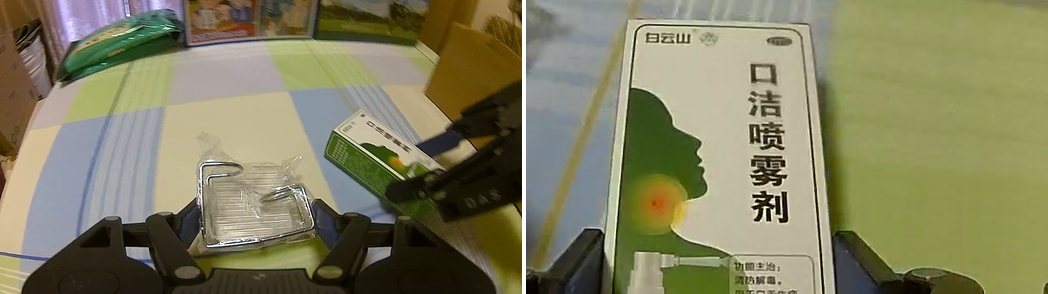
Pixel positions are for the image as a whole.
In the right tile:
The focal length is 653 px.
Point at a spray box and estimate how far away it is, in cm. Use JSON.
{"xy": [721, 227], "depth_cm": 13.6}
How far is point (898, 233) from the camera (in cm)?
18.6
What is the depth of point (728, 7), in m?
0.24
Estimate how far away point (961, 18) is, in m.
0.23
